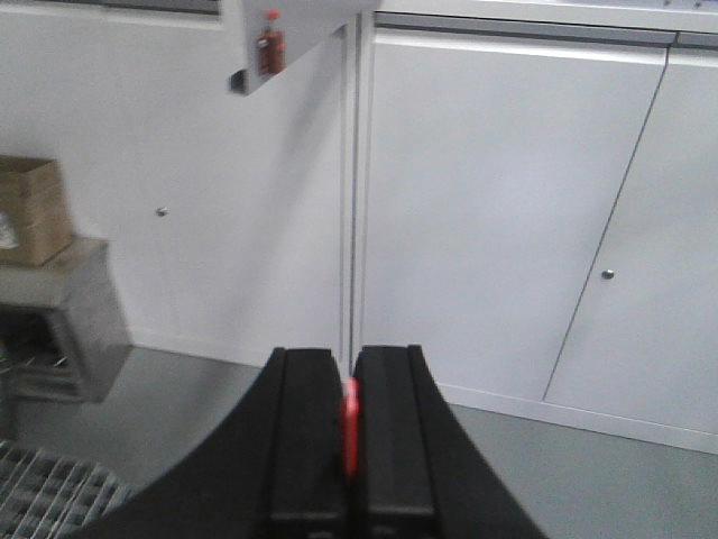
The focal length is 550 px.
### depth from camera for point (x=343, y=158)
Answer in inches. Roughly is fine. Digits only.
39

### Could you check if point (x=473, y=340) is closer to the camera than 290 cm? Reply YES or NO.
YES

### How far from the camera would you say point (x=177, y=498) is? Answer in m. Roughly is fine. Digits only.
0.07

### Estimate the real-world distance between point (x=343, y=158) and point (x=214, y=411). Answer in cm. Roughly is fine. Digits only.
70

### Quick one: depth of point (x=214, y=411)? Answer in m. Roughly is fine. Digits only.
1.30

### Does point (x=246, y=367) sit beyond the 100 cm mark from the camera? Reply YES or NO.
YES

